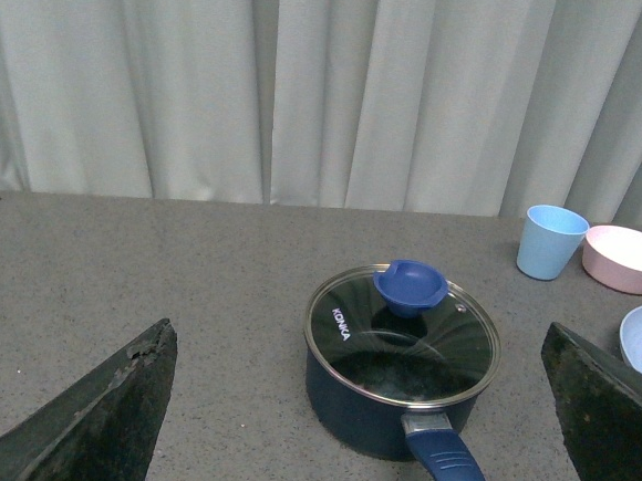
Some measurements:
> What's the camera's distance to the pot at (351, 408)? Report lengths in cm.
33.5
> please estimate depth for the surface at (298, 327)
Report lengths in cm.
49.0
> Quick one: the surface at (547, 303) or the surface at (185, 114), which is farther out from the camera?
surface at (185, 114)
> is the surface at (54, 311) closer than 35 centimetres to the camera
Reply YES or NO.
NO
